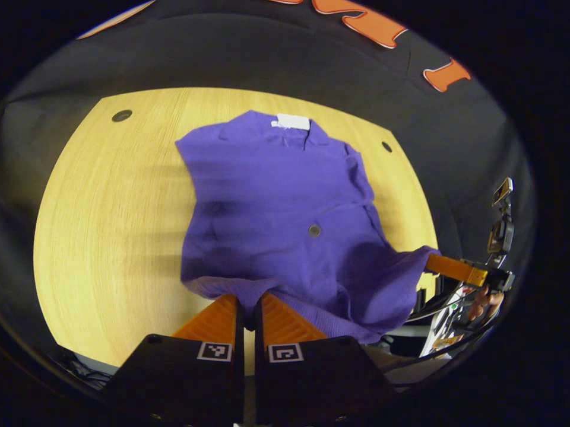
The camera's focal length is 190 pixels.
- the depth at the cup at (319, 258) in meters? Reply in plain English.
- I can't see the cup here.
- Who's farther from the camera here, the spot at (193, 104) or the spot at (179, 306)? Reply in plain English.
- Between the spot at (193, 104) and the spot at (179, 306), the greater distance from the camera belongs to the spot at (193, 104).
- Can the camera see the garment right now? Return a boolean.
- True
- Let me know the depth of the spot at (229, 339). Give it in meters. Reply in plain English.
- Judging by eye, the spot at (229, 339) is 0.07 metres from the camera.
